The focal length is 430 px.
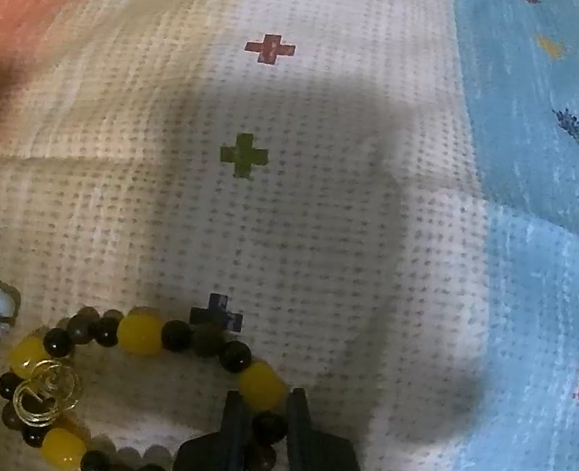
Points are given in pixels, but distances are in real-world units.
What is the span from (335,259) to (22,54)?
0.590 feet

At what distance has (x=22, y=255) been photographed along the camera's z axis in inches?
5.14

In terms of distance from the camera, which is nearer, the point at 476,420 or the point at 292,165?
the point at 476,420

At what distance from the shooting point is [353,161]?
5.69 inches

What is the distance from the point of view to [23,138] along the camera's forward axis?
0.488ft

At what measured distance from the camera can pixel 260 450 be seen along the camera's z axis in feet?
0.355

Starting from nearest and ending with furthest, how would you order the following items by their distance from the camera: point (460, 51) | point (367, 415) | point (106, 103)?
point (367, 415), point (106, 103), point (460, 51)

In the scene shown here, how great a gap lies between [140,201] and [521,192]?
13.9 cm

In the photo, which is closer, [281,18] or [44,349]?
[44,349]

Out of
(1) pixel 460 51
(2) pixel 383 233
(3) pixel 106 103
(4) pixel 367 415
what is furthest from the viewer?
(1) pixel 460 51

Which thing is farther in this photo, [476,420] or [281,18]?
[281,18]

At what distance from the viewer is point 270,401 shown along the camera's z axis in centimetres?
11.5

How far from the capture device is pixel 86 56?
16.4 centimetres

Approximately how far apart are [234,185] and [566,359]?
131mm

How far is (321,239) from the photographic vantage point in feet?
0.441

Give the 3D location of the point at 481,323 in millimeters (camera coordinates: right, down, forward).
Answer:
(62, 26, 124)

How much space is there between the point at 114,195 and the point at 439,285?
0.112 m

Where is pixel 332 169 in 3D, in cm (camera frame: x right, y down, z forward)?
(1.5, -2.3, 14.3)

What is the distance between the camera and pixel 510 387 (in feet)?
0.386

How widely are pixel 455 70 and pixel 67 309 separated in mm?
182

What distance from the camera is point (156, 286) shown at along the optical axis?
0.422 feet

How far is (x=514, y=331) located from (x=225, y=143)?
0.386 feet

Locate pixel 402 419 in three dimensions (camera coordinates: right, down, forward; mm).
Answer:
(34, 52, 112)
